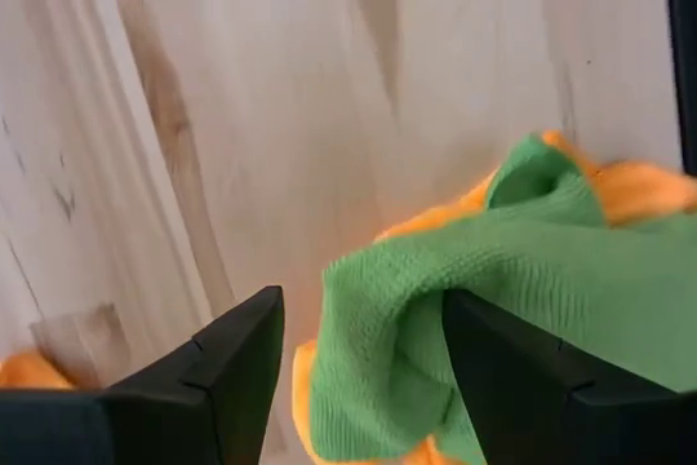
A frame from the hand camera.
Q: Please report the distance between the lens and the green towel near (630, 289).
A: 12.3 centimetres.
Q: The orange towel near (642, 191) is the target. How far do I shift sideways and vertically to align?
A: Right by 12.0 centimetres; up by 1.4 centimetres.
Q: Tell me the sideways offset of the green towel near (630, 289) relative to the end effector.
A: Right by 7.9 centimetres.
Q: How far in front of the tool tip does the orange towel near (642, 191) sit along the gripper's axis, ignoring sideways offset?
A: 7.3 centimetres.
